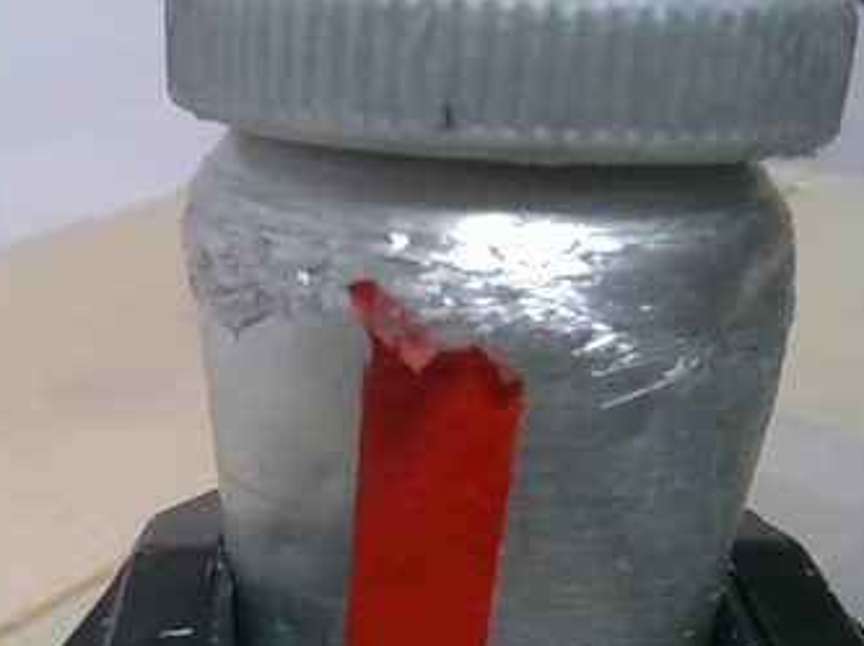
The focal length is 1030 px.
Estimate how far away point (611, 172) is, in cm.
6.0
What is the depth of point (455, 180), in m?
0.060
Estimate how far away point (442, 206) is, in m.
0.060
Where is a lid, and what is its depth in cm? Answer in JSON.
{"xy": [569, 68], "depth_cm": 5.6}
